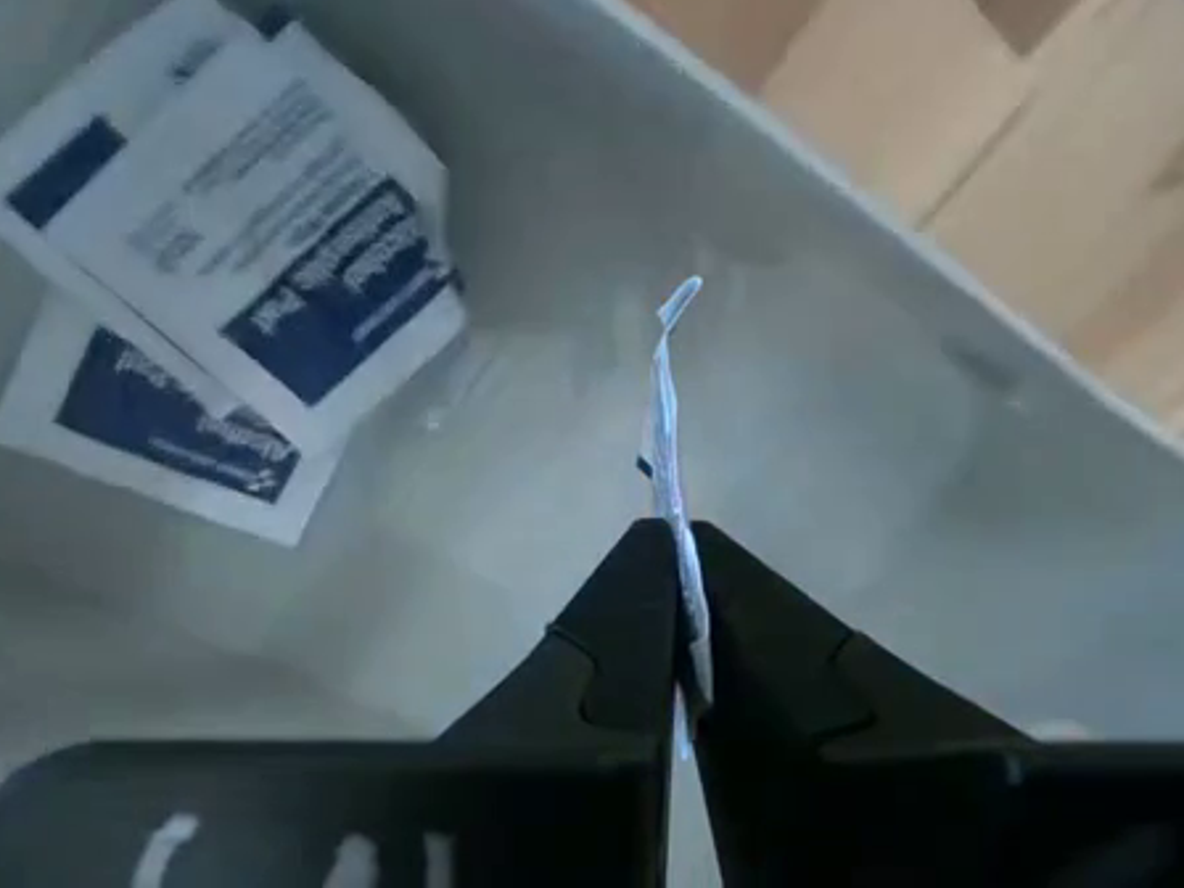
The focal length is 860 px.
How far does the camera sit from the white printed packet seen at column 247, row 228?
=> about 127 millimeters
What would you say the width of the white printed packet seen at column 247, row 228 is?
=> about 53 millimeters
